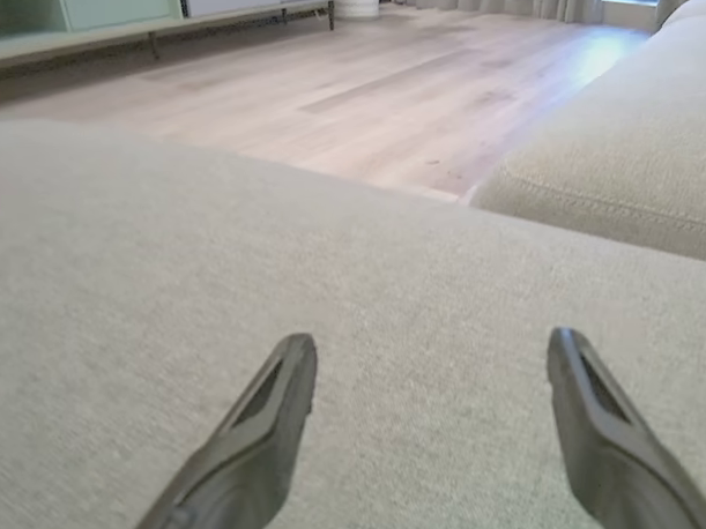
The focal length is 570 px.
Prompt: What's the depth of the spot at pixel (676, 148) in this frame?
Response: The estimated depth of the spot at pixel (676, 148) from the camera is 465 millimeters.

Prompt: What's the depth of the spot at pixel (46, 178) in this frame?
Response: The estimated depth of the spot at pixel (46, 178) from the camera is 382 millimeters.

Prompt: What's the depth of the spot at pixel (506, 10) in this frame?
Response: The estimated depth of the spot at pixel (506, 10) from the camera is 3521 millimeters.

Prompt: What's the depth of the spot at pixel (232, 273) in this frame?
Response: The estimated depth of the spot at pixel (232, 273) from the camera is 262 millimeters.

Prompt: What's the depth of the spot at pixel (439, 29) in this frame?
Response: The estimated depth of the spot at pixel (439, 29) from the camera is 3063 millimeters.

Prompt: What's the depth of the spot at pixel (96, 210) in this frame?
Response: The estimated depth of the spot at pixel (96, 210) from the camera is 331 millimeters.

